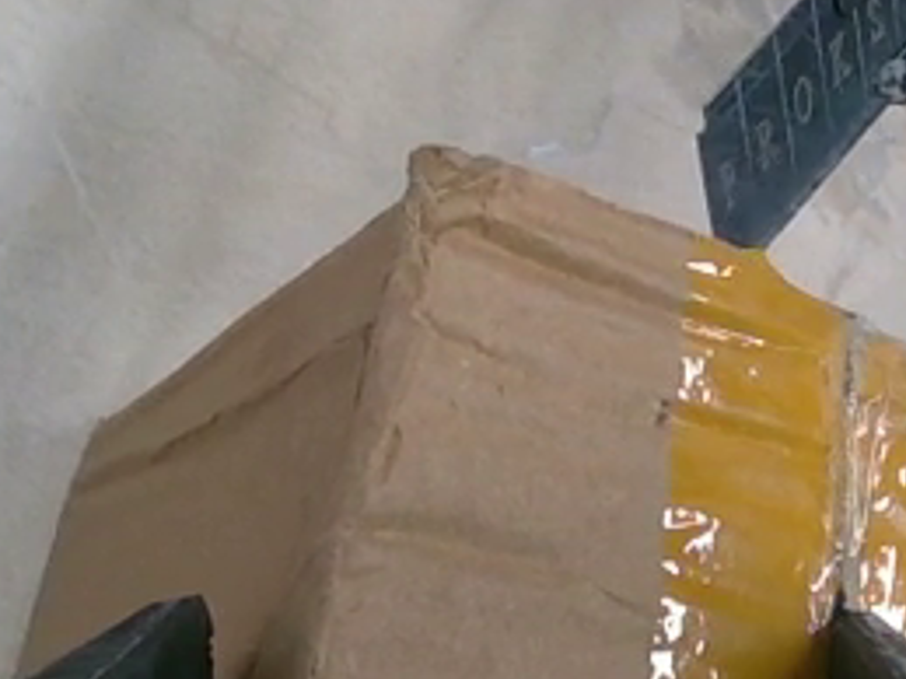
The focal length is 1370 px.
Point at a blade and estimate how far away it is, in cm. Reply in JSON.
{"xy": [858, 47], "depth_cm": 16.2}
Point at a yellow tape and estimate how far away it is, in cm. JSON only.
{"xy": [820, 470], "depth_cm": 14.3}
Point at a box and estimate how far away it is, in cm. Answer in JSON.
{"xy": [526, 495], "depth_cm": 12.4}
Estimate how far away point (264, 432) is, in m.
0.148
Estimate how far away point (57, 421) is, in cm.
24.1
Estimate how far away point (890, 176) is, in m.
0.386
